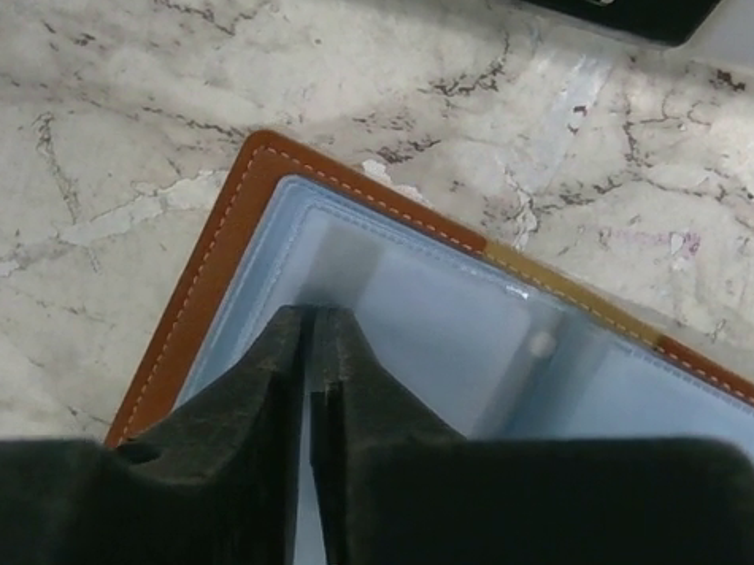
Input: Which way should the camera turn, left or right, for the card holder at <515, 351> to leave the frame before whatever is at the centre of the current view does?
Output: Left.
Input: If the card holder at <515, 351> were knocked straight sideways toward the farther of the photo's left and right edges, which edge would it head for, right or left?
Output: Left.
